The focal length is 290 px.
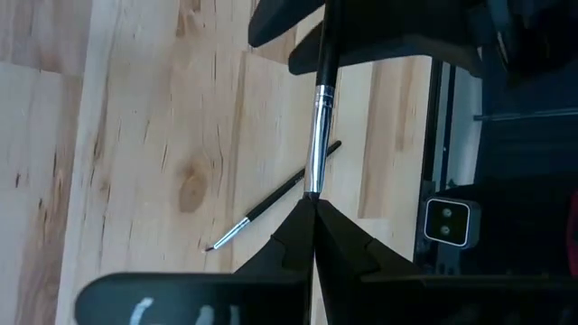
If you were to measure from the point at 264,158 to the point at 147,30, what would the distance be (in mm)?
110

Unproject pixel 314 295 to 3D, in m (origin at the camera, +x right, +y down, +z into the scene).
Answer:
(0.021, 0.113, 0.251)

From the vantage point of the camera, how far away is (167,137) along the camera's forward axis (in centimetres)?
18.2

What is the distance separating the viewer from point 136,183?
17.4 cm

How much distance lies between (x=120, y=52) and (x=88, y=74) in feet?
0.069

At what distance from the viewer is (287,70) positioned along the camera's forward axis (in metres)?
0.227

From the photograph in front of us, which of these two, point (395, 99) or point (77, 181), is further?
point (395, 99)

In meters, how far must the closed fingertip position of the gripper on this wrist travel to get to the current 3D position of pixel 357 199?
0.173

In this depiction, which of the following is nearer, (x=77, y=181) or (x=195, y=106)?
(x=77, y=181)

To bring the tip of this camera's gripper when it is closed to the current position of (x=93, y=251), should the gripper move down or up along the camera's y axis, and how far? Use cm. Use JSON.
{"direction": "down", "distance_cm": 3.0}

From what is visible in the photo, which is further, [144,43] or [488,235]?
[488,235]

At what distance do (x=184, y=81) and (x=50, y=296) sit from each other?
5.55 inches

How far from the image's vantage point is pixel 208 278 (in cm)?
3.5

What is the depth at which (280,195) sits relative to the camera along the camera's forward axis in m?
0.226

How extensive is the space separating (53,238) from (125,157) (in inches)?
2.16

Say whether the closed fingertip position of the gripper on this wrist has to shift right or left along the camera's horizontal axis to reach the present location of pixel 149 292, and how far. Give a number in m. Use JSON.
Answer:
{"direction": "left", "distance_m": 0.027}

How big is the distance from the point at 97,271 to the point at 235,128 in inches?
4.69

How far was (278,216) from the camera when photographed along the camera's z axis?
0.229 m

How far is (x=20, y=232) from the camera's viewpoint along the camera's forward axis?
14.6 centimetres

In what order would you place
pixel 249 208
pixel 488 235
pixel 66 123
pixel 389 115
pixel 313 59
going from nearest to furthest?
pixel 313 59, pixel 66 123, pixel 249 208, pixel 389 115, pixel 488 235

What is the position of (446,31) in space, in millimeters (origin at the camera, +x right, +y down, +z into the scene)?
(57, -49, 106)

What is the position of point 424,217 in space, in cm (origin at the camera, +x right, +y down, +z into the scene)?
(14.6, 5.7, 31.9)

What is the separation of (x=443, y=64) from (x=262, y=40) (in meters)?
0.297

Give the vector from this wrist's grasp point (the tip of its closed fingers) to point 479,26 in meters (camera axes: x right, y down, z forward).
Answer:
(0.063, -0.073, 0.002)

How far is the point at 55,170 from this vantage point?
0.502ft

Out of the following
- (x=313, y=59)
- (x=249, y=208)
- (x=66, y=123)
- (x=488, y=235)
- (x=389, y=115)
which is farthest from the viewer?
(x=488, y=235)

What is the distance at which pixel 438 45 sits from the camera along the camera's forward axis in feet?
0.354
